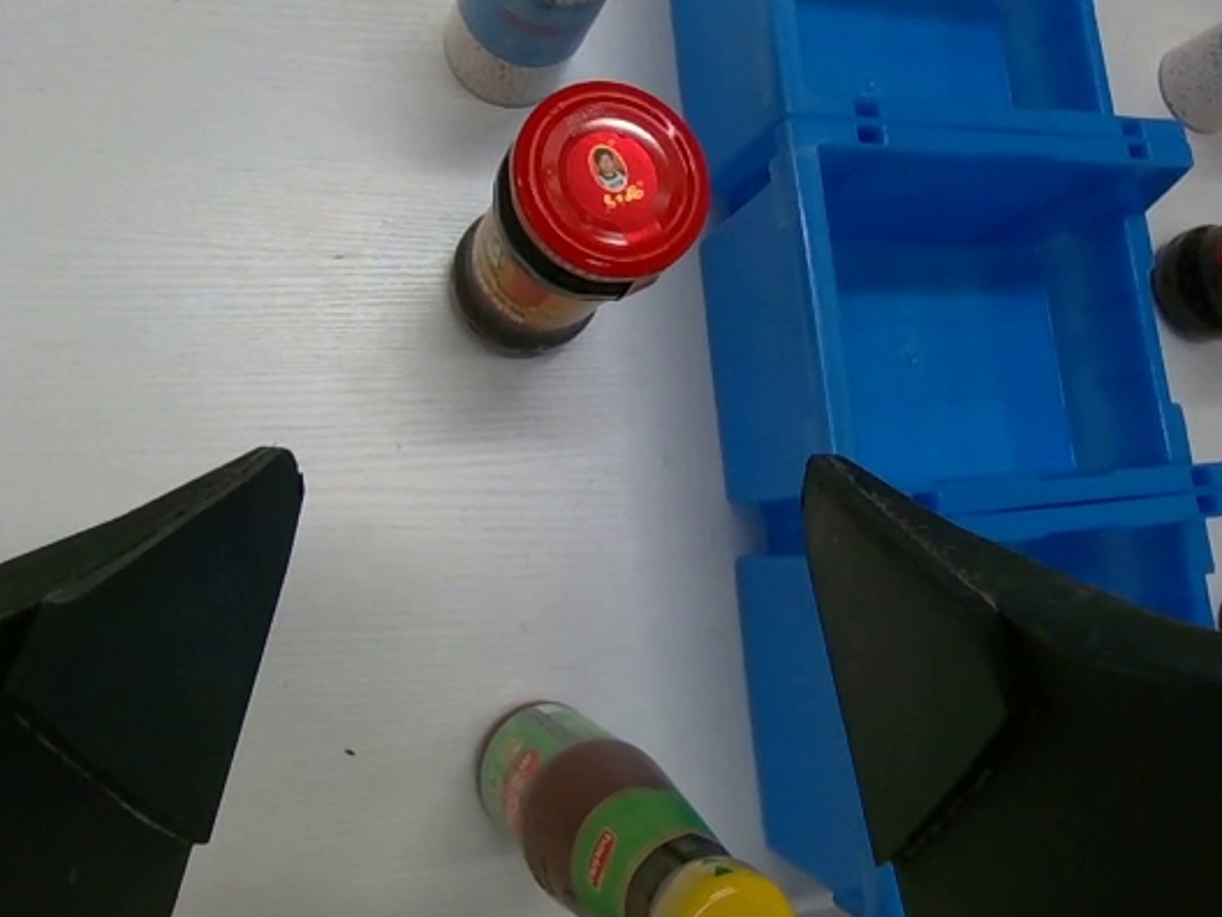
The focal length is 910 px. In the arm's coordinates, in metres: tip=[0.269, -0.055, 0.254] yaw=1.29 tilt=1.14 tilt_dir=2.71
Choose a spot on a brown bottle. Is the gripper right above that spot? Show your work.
Brown bottle: at (619, 846)
Where the gripper would land: (381, 540)
Offset right in the picture ≈ 0.050 m
Offset up in the picture ≈ -0.084 m
Picture right, in the arm's axes = (cos(yaw), sin(yaw)) = (cos(1.29), sin(1.29)) = (0.277, 0.961)
Picture up, in the arm's axes = (-sin(yaw), cos(yaw)) = (-0.961, 0.277)
Move = offset right * picture right + offset up * picture up = 0.050 * (0.277, 0.961) + (-0.084) * (-0.961, 0.277) = (0.095, 0.025) m
Goal = tip + move = (0.269, -0.055) + (0.095, 0.025) = (0.364, -0.030) m
Distance to move = sqrt(0.095^2 + 0.025^2) = 0.098 m
Lined up (within 0.02 m)? 0.098 >= 0.02, so no
